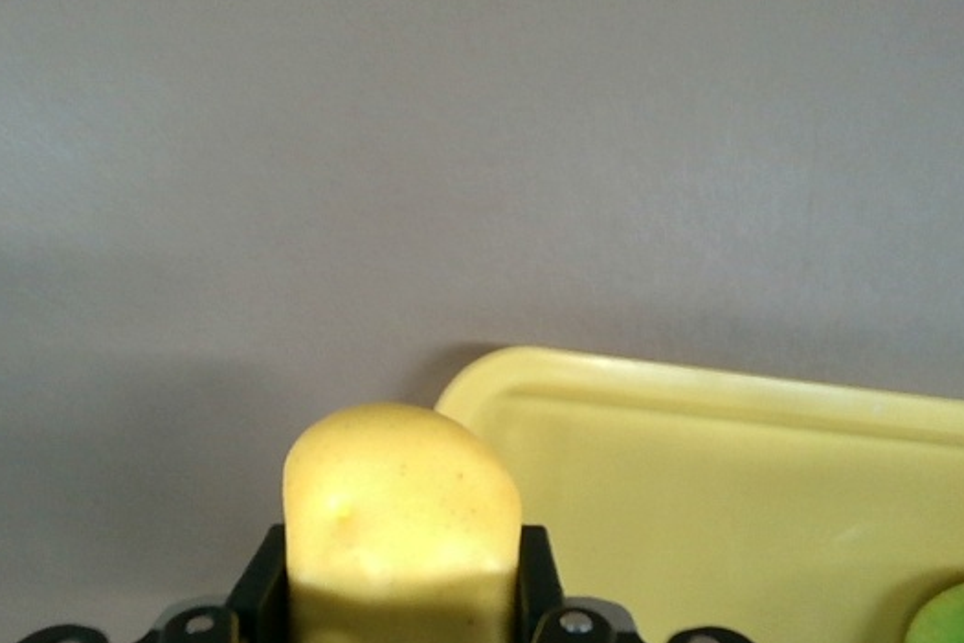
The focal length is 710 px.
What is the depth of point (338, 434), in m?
0.14
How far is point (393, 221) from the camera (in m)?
0.27
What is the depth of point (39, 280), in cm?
25.7
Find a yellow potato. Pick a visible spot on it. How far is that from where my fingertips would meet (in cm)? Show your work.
Where the fingertips would meet: at (409, 594), depth ≈ 16.4 cm
Yellow potato: at (401, 557), depth ≈ 13.0 cm
Ahead = object depth - fingertip depth = 13.0 - 16.4 = -3.4 cm
Right of the fingertips ≈ 0.1 cm
Down from the fingertips ≈ -2.0 cm
Distance = √(ahead² + right² + down²) = √((-3.4)² + 0.1² + (-2.0)²) = 3.9 cm
